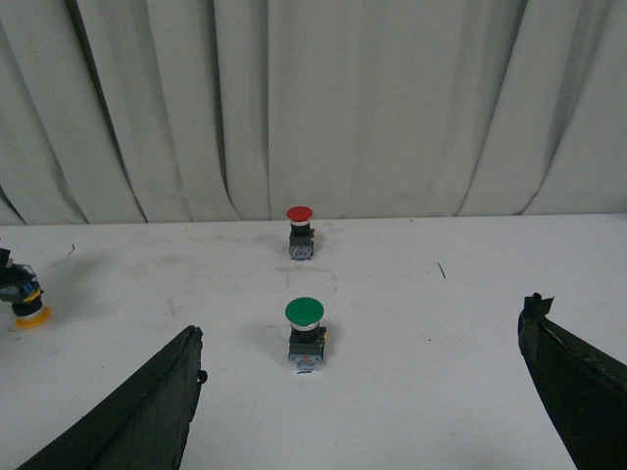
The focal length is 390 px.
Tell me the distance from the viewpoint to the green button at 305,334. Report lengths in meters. 0.388
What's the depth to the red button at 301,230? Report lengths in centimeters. 57.4
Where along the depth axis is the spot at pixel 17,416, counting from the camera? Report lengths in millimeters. 380
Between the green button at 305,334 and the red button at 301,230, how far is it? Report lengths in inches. 8.5
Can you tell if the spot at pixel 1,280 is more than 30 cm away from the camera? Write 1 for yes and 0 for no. 1
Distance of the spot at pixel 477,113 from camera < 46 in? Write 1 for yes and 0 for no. 1
